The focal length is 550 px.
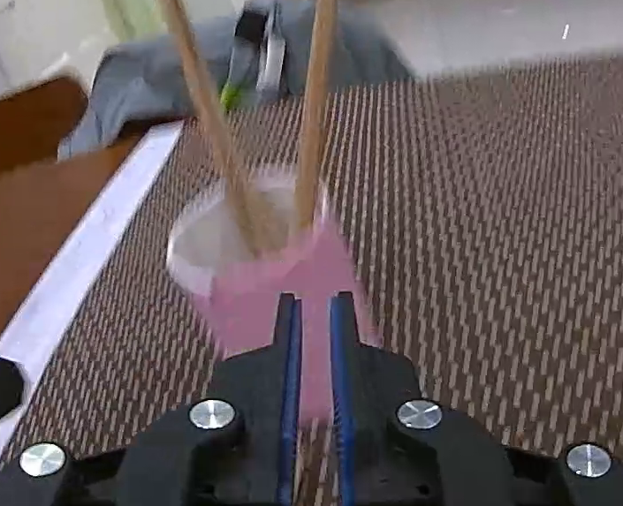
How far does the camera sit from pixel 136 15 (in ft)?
6.721

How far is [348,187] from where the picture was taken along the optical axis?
0.446m

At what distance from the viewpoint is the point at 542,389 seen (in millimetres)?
257

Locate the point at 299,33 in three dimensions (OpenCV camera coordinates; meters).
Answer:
(-0.016, -0.279, 0.660)

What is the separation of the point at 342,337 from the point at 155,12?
2313 millimetres

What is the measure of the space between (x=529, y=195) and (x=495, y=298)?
0.101 m

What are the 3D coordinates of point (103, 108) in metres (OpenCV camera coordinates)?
(-0.311, -0.209, 0.753)

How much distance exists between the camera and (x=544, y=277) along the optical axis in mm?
310

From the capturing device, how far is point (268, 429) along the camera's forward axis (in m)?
0.082

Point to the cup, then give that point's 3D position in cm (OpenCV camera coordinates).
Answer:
[263, 285], at (-2.0, 1.4, 22.7)

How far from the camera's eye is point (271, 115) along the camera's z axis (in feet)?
1.970

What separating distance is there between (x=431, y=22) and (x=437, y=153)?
2641mm

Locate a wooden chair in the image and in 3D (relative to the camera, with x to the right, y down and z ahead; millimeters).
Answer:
(12,131), at (-559, -210, 893)

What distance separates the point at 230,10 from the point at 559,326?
2.157 m

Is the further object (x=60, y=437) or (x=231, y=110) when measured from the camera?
(x=231, y=110)

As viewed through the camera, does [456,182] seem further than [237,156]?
Yes

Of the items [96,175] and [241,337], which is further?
[96,175]

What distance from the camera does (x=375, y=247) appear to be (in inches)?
14.97

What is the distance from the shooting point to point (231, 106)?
2.268 feet
